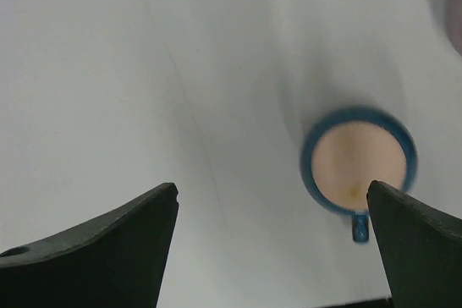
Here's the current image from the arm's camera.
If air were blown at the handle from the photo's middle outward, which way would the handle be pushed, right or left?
right

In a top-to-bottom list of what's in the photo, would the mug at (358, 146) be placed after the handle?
no

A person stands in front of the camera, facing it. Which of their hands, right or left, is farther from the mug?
right

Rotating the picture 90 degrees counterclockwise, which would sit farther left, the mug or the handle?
the mug

